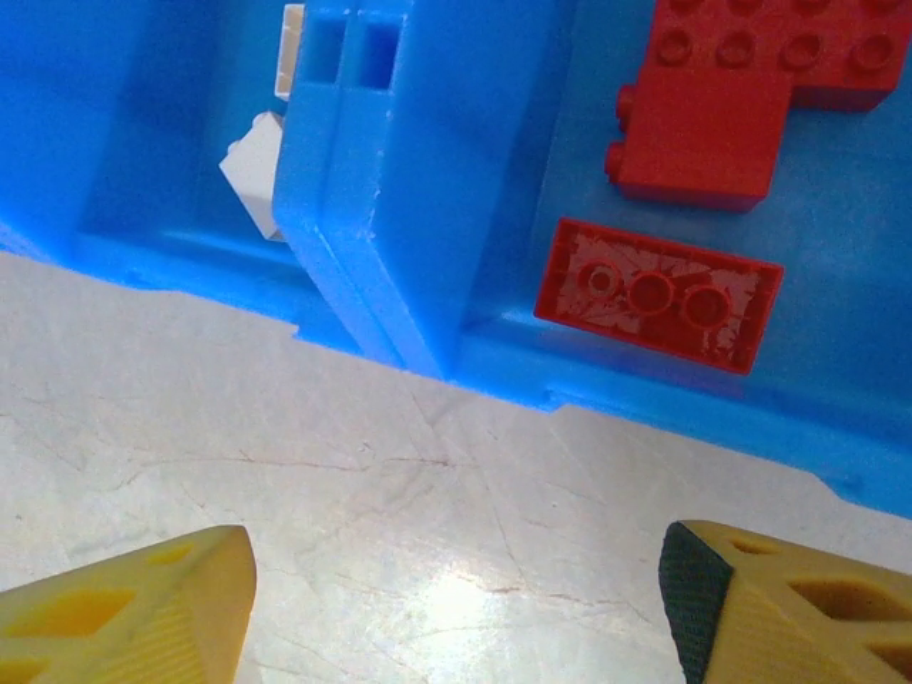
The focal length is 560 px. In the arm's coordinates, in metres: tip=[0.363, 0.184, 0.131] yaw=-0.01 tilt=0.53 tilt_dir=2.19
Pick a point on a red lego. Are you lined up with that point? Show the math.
Red lego: pixel (691, 302)
Going straight down, the gripper lands at: (561, 427)
Error right in the image: about 0.043 m
Error up in the image: about 0.043 m
Image right, in the arm's axes = (cos(yaw), sin(yaw)) = (cos(-0.01), sin(-0.01)) = (1.000, -0.010)
Image up, in the arm's axes = (-sin(yaw), cos(yaw)) = (0.010, 1.000)
Move = error right * image right + error up * image up = 0.043 * (1.000, -0.010) + 0.043 * (0.010, 1.000) = (0.043, 0.043) m
Goal = tip + move = (0.363, 0.184) + (0.043, 0.043) = (0.406, 0.227) m
Length of the move = sqrt(0.043^2 + 0.043^2) = 0.061 m
Lined up (within 0.02 m)? 0.061 >= 0.02, so no
